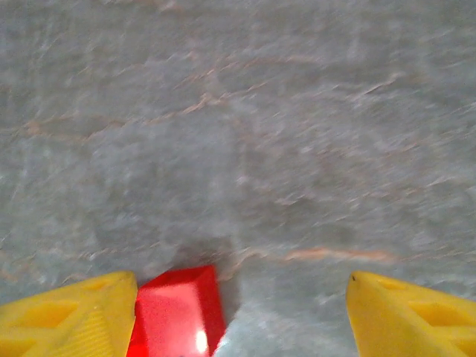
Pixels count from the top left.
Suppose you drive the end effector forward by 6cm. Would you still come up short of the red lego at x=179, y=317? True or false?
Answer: false
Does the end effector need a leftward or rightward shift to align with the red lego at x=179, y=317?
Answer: left
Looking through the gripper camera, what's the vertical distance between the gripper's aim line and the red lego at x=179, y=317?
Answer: 5.0cm down
